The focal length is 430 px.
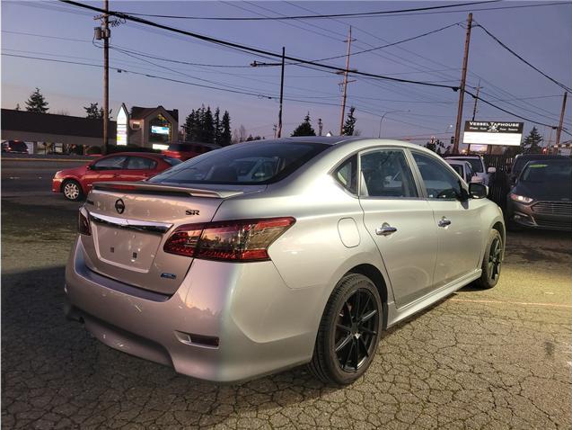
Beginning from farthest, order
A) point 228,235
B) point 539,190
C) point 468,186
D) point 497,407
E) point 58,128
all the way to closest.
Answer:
point 58,128 → point 539,190 → point 468,186 → point 497,407 → point 228,235

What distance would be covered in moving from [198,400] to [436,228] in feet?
7.35

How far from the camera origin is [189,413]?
2.45 meters

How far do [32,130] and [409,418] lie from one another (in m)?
79.5

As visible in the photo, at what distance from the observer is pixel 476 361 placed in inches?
126

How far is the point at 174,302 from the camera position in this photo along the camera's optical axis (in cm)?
219

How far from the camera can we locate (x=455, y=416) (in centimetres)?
249

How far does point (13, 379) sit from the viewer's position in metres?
2.74

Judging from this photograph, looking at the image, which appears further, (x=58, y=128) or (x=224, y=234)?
(x=58, y=128)

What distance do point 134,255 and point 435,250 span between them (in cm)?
235

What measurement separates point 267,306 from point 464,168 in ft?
39.8

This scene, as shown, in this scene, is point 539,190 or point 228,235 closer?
point 228,235

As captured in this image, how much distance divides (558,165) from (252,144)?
29.7ft

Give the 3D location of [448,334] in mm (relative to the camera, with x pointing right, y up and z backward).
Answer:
(1375, -1007, -3676)

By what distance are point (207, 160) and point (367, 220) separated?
1389 mm

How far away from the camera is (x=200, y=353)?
2129 millimetres

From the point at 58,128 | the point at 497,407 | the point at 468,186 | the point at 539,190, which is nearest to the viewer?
the point at 497,407

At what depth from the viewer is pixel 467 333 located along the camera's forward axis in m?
3.72

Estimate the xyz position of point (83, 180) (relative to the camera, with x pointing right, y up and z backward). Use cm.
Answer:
(-566, 97, -1218)

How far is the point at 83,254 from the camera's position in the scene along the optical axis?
2798 millimetres

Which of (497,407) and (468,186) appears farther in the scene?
(468,186)

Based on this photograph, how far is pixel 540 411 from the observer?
2.58 meters

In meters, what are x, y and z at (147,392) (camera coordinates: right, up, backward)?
(-0.84, -1.08, -2.65)
